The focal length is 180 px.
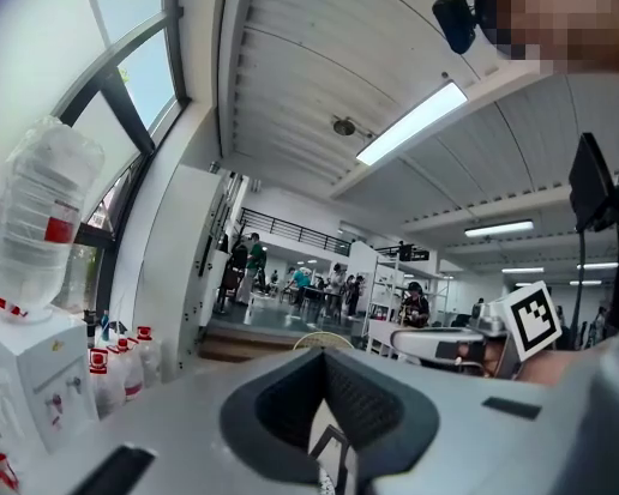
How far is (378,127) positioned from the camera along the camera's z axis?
169.8 cm

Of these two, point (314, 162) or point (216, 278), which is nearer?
point (216, 278)

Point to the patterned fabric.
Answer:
[326,492]

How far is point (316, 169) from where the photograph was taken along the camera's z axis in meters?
2.773

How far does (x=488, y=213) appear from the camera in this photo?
2.099 meters

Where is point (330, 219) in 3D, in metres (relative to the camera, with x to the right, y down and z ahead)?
(0.640, -0.858, 5.560)

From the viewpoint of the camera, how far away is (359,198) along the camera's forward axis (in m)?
3.291

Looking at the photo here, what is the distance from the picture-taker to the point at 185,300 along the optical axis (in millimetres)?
1269

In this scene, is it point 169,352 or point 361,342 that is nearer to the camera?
point 169,352

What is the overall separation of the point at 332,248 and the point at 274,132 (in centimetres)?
397.1

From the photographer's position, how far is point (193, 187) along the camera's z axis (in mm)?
1371

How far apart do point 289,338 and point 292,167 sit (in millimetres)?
2707

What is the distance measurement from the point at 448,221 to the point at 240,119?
12.107ft

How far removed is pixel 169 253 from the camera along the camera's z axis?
4.119ft

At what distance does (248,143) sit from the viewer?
2441 millimetres

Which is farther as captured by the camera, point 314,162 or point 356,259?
point 356,259

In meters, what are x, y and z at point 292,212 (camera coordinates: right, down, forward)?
(-0.535, -1.062, 5.513)

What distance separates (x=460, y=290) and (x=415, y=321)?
320.0 cm
